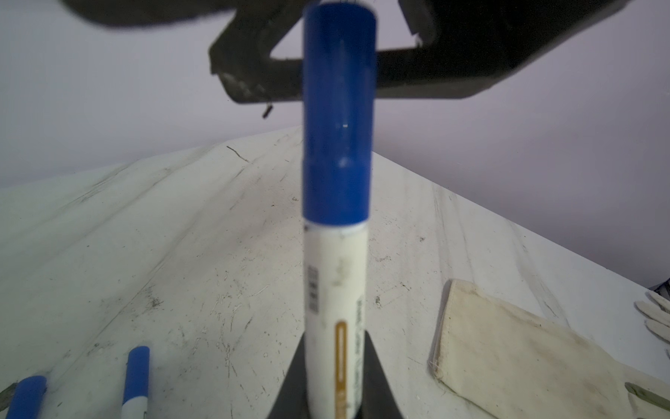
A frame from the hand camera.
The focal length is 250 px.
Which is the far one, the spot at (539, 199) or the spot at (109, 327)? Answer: In terms of distance to the camera, between the spot at (539, 199) and the spot at (109, 327) the larger belongs to the spot at (539, 199).
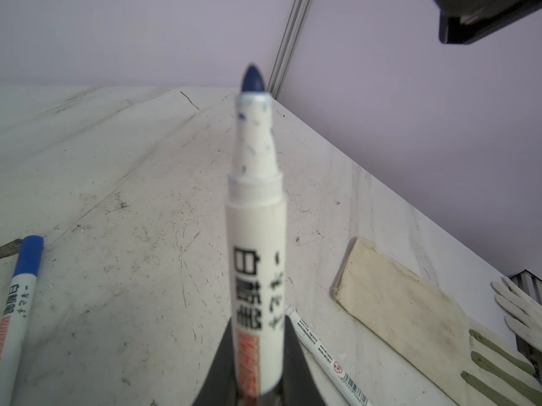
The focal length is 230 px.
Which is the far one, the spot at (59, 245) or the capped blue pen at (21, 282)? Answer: In terms of distance to the camera, between the spot at (59, 245) and the capped blue pen at (21, 282) the larger belongs to the spot at (59, 245).
